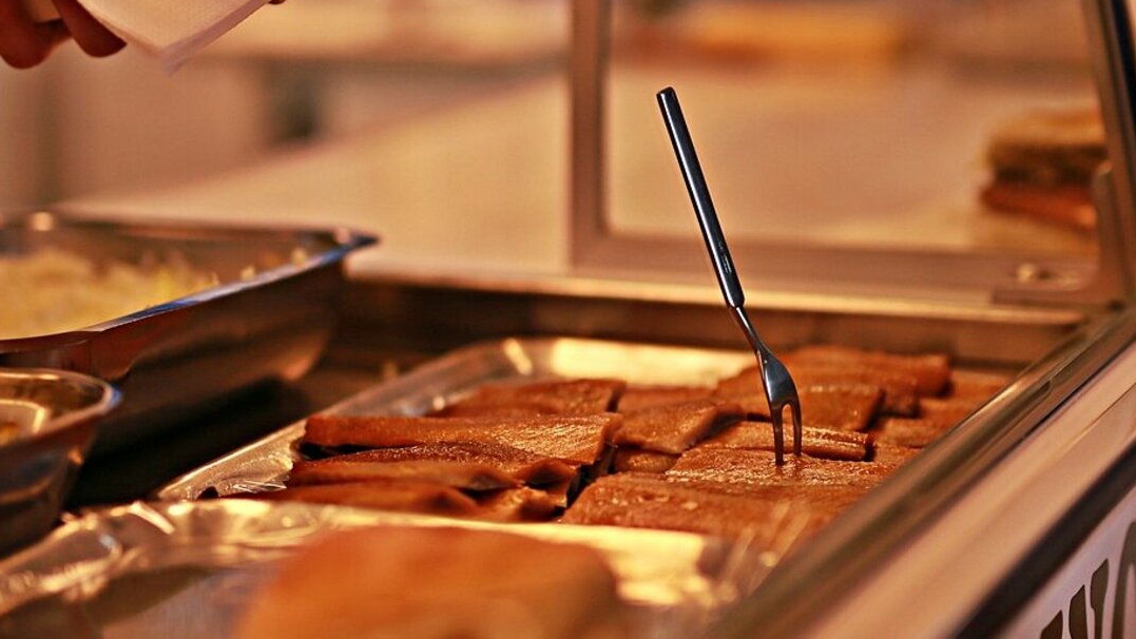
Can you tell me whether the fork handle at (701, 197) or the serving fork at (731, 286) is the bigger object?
the serving fork
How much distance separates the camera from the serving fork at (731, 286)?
1.32 m
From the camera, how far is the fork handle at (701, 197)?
1.29 m
